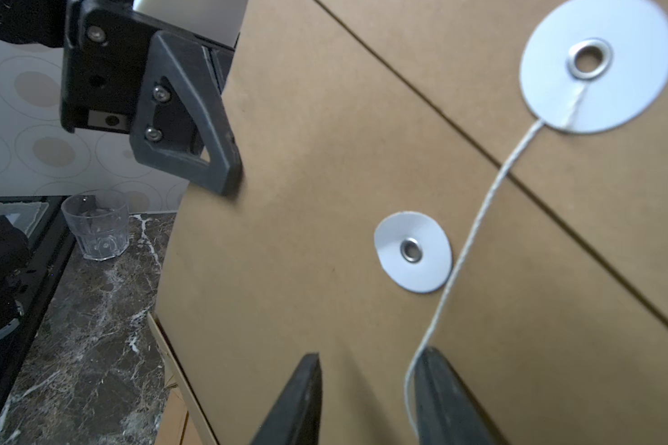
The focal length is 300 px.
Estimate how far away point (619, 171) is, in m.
0.063
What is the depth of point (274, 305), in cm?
13.7
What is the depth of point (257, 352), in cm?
15.1
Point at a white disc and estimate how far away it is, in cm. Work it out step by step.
Pixel: (613, 16)
Endpoints: (550, 13), (645, 108)
Apparent size = sqrt((645 - 550)^2 + (108 - 13)^2) = 134 px
Actual size: about 2.7 cm
Distance = focal length * actual size / apparent size = 300 * 2.7 / 134 = 6.0 cm
